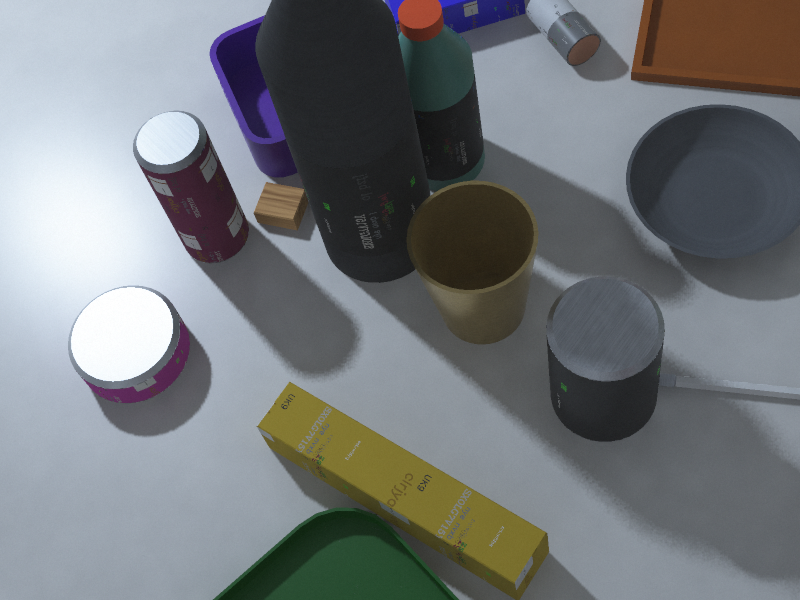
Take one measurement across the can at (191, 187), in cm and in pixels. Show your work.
Physical size ≈ 5.2 cm
Edge pixels: (160, 203), (224, 171)
Apparent size = √((224 - 160)² + (203 - 171)²) = 72 px
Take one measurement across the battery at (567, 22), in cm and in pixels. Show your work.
Physical size ≈ 3.1 cm
Edge pixels: (548, 39), (578, 13)
Apparent size = √((578 - 548)² + (39 - 13)²) = 40 px
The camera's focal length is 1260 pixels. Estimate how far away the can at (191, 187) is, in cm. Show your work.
Distance from the camera = focal length × physical size / apparent size = 1260 × 5.2 / 72 = 91.0 cm
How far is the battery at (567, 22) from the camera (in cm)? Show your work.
Distance from the camera = focal length × physical size / apparent size = 1260 × 3.1 / 40 = 97.7 cm
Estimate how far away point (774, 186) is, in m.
0.943
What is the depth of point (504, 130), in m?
1.008
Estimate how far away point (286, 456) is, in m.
0.892
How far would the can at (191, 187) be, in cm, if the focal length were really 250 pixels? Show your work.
Distance from the camera = focal length × physical size / apparent size = 250 × 5.2 / 72 = 18.1 cm
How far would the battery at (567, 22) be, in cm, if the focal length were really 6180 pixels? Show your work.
Distance from the camera = focal length × physical size / apparent size = 6180 × 3.1 / 40 = 478.9 cm
